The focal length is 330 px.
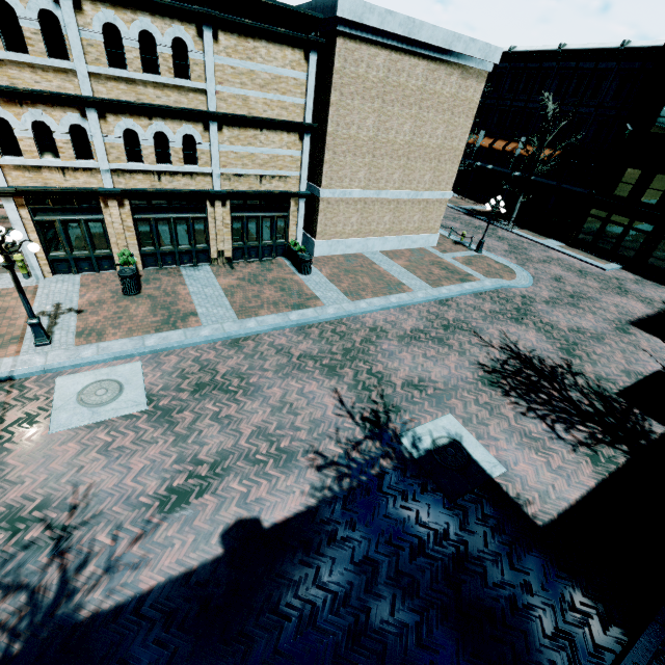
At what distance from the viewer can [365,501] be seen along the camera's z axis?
7.48 meters

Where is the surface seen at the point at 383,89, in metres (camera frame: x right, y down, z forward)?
(2.38, -11.22, 15.38)

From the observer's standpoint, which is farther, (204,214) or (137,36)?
(204,214)

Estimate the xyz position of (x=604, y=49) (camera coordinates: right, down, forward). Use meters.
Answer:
(21.26, -22.15, 26.02)

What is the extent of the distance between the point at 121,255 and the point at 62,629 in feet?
39.2

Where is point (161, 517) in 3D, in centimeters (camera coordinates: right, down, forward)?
(-342, 371, 665)

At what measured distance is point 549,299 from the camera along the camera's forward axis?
18094 millimetres

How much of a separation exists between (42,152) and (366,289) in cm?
1299

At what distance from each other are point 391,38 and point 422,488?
1748cm

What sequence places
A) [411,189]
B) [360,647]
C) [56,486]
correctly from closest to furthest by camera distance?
[360,647], [56,486], [411,189]

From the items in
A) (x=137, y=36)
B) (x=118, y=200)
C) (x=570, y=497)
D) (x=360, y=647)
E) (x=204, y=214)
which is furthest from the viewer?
(x=204, y=214)

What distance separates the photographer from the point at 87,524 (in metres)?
6.39

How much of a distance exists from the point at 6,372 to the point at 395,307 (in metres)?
13.3

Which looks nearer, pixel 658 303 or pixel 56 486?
pixel 56 486

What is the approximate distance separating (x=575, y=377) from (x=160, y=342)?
14828 millimetres

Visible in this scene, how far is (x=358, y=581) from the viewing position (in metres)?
6.21

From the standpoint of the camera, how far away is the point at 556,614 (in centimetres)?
618

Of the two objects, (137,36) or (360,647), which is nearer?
(360,647)

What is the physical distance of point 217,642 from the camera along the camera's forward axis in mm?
5273

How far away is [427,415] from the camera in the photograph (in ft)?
32.5

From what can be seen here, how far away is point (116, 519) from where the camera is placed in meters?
6.53

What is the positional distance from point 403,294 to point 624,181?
2129 cm

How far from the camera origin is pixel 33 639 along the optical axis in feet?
16.5
